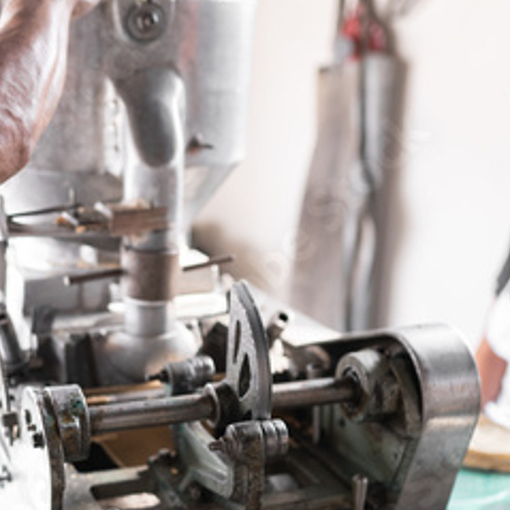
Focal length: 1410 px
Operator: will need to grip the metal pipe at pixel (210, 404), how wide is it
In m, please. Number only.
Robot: 0.03
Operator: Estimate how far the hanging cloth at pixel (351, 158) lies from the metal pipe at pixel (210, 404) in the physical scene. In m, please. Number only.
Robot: 1.05
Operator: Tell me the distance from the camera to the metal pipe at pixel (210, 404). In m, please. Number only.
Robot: 1.25
